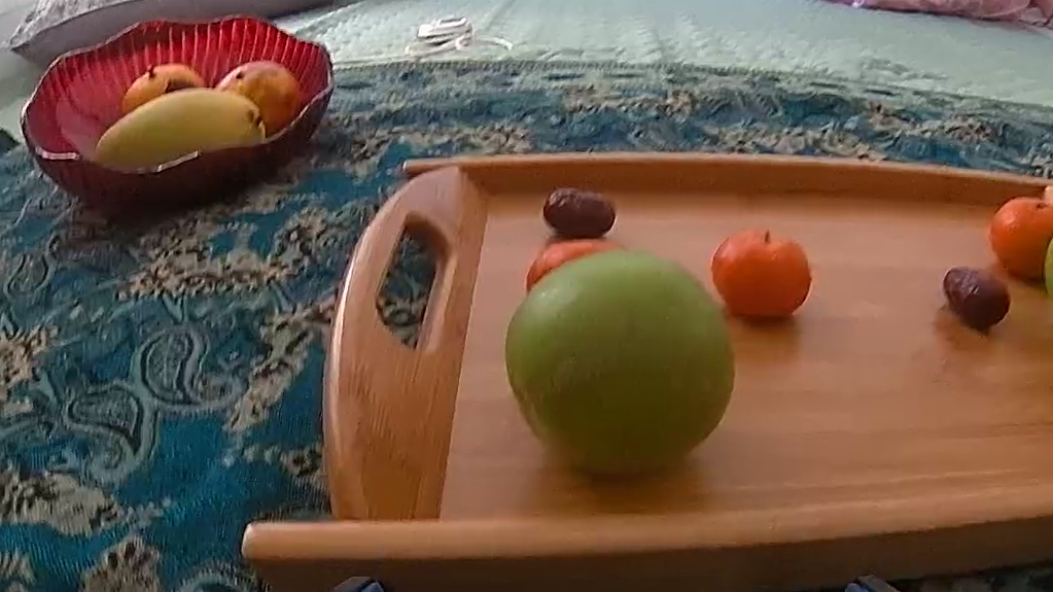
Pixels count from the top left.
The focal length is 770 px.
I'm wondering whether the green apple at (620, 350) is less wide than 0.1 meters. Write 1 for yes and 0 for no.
1
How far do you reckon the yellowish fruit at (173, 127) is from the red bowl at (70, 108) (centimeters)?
11.1
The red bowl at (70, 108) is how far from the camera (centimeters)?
38.8
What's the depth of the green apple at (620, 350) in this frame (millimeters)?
179
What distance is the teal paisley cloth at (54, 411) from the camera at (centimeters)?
24.1
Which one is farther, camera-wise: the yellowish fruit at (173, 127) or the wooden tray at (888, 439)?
yellowish fruit
